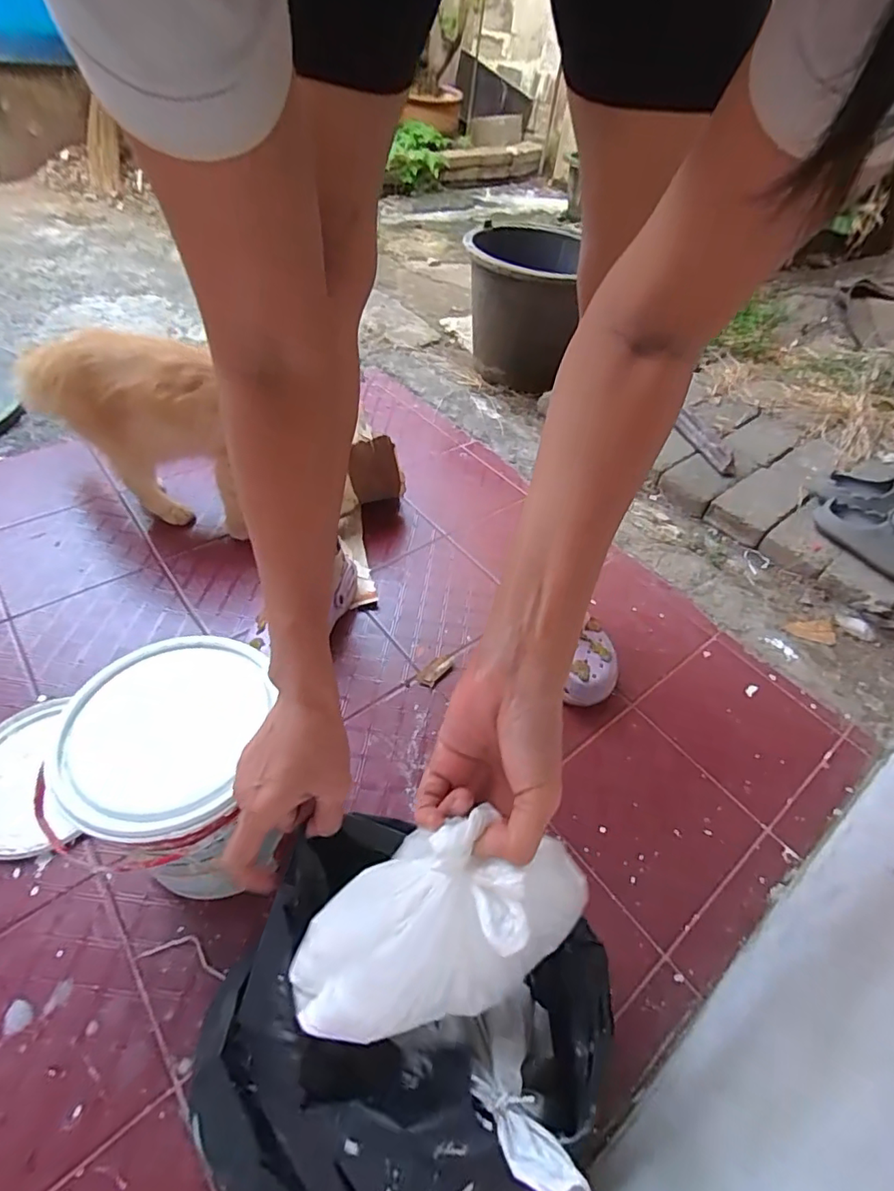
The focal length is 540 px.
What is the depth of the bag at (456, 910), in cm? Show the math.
Edge pixels: (306, 1034), (557, 839)
True size: about 18.8 cm
Size in the image = sqrt((557 - 306)^2 + (1034 - 839)^2) = 318 px
Depth = focal length * true size / size in the image = 540 * 18.8 / 318 = 31.9 cm
